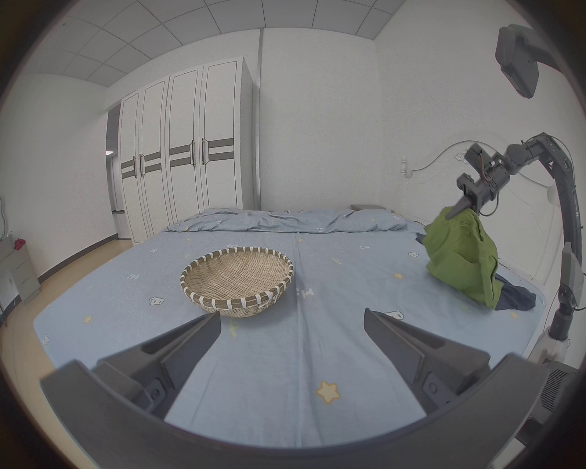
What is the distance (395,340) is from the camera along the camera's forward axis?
0.059 m

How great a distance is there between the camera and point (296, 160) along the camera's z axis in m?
1.749

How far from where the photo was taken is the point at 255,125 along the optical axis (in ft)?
5.159

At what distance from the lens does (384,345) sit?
0.219 feet

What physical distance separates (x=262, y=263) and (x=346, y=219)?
67.8 centimetres

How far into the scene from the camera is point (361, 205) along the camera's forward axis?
1.831 meters

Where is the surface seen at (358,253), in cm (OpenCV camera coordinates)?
(27.3, 7.8, 62.8)

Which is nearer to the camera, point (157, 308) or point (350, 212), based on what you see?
point (157, 308)

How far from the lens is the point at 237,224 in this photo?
2.990ft

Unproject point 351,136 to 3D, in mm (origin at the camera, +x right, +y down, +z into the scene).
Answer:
(703, -1189, 1655)

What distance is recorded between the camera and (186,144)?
1170 millimetres

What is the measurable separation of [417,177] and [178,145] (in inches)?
85.75

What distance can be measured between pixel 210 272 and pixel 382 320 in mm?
474

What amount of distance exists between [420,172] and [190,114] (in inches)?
82.94

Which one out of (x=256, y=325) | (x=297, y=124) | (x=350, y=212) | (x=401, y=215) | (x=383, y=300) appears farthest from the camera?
(x=297, y=124)

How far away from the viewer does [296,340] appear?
0.269 metres

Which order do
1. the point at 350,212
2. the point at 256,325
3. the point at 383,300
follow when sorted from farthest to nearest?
the point at 350,212 → the point at 383,300 → the point at 256,325

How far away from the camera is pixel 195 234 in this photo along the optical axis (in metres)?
0.851

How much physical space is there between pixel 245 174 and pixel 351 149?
127.6cm

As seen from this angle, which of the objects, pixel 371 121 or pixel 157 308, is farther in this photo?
pixel 371 121

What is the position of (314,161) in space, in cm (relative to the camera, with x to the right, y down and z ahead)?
(26.0, -86.7, 175.5)

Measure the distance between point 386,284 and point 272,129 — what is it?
1.887 meters

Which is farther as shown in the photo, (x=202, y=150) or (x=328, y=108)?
(x=328, y=108)
